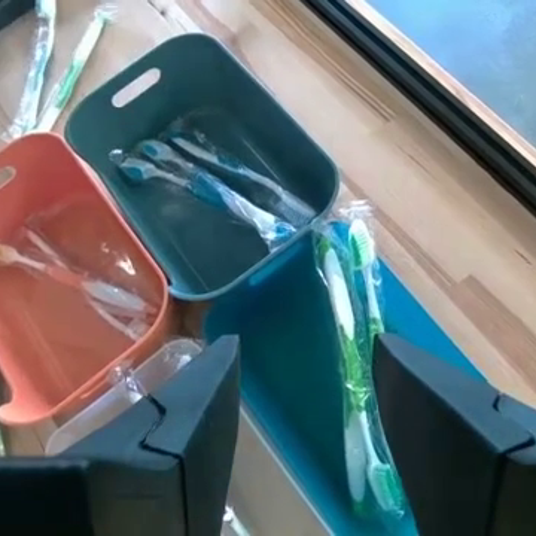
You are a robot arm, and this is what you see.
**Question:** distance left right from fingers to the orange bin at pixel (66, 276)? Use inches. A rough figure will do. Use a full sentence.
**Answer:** The sideways correction needed to align the end effector with the orange bin at pixel (66, 276) is 7 inches left.

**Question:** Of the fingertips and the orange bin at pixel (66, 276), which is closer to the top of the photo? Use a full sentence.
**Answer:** The orange bin at pixel (66, 276) is nearer the top of the photo than the fingertips.

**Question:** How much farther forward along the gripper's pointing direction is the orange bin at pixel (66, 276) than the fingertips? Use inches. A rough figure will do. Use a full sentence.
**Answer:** Looking down the gripper's axis, the fingertips are behind the orange bin at pixel (66, 276) by 11 inches.

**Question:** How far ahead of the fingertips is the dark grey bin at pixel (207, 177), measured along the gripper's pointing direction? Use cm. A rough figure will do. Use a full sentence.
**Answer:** Only counting the approach direction, the dark grey bin at pixel (207, 177) is forward of the fingertip plane by 30 centimeters.

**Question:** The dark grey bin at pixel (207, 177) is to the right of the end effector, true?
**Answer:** nope

